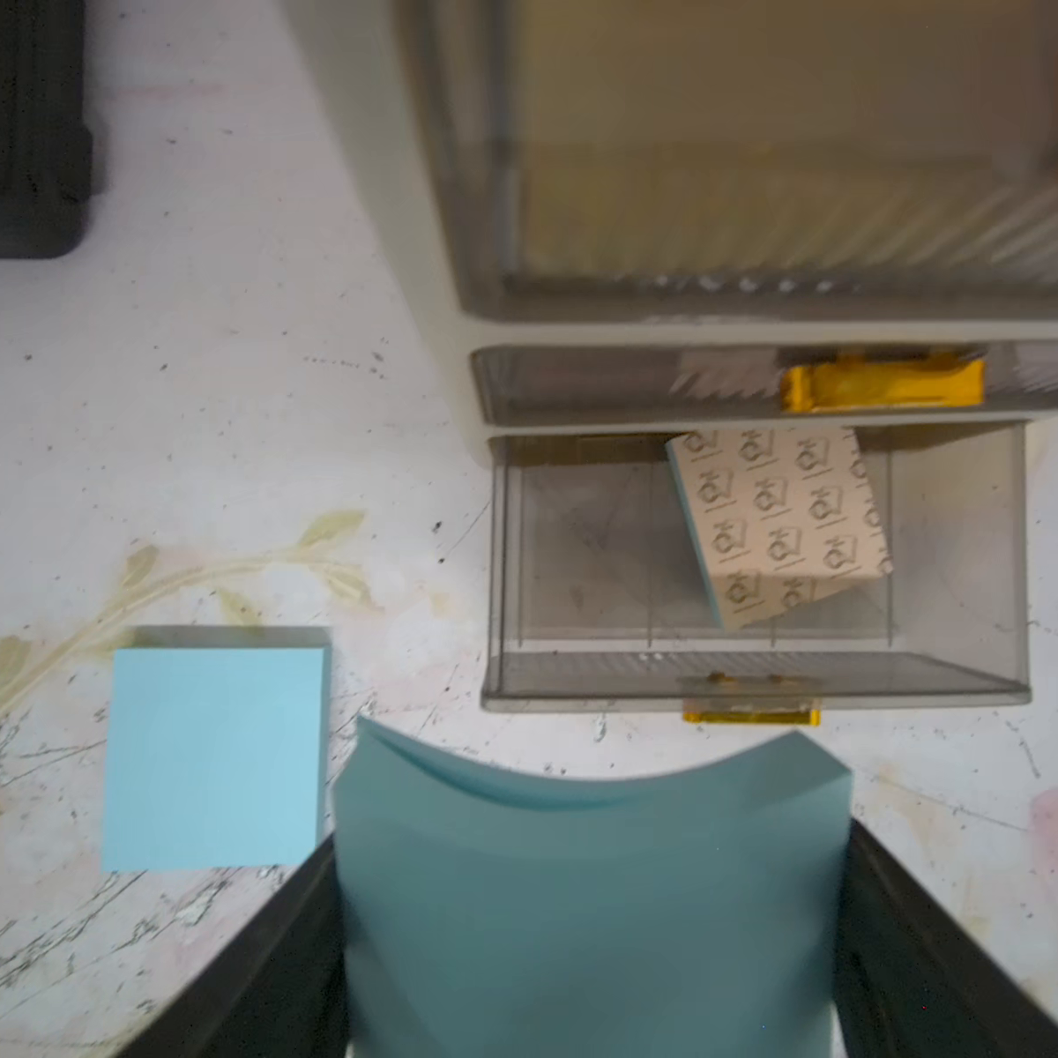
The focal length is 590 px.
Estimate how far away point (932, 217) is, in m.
0.08
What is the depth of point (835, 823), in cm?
8.0
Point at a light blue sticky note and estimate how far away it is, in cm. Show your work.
Pixel: (218, 718)
Edges: (105, 759), (324, 759)
Span in the image = 324 − 105 = 219 px
Physical span ≈ 8.0 cm
Distance from the camera = focal length × physical span ÷ span in the image = 590 × 8.0 ÷ 219 = 21.6 cm
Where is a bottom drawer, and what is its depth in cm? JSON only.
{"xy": [606, 629], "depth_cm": 26.0}
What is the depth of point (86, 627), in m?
0.23
